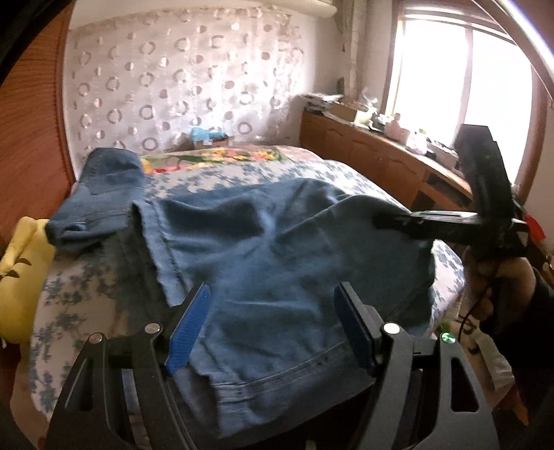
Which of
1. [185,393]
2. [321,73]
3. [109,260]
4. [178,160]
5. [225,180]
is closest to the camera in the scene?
[185,393]

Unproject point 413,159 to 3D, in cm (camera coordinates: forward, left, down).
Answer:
(111.8, -92.3, -48.0)

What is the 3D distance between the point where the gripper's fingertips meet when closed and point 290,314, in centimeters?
4.0

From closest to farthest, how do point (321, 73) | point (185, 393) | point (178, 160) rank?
point (185, 393) → point (178, 160) → point (321, 73)

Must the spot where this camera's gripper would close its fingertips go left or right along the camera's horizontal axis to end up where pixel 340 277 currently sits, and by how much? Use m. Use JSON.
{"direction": "right", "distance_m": 0.061}

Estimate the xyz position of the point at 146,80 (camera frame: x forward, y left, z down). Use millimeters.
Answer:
(1227, 1053, -1284)

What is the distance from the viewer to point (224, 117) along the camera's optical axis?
176.3 cm

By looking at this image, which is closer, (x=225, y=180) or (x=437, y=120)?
(x=225, y=180)

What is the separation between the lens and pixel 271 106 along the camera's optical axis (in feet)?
6.034

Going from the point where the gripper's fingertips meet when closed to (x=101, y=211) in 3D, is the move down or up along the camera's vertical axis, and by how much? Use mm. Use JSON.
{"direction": "up", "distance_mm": 63}

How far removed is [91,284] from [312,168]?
1.602 ft

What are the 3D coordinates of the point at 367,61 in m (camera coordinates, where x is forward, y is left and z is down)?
(1.428, -0.930, -1.678)

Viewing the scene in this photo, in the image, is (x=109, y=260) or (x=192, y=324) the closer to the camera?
(x=192, y=324)

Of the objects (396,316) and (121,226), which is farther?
(121,226)

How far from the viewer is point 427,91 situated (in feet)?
3.756

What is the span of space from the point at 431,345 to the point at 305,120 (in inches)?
91.55

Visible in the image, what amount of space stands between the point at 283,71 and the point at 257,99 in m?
0.406

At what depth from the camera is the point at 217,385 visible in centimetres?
11.0

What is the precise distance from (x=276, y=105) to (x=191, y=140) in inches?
34.96

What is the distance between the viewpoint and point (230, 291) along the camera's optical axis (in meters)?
0.169

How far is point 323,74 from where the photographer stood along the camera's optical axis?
1.799 metres

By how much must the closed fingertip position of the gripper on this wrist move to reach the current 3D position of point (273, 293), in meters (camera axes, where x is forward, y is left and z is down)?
(0.041, -0.001, 0.015)

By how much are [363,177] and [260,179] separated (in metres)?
0.280

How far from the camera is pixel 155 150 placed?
1654mm

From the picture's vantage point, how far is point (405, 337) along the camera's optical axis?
63mm

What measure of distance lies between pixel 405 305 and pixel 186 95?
2.031 m

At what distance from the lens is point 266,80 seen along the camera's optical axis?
165.2 centimetres
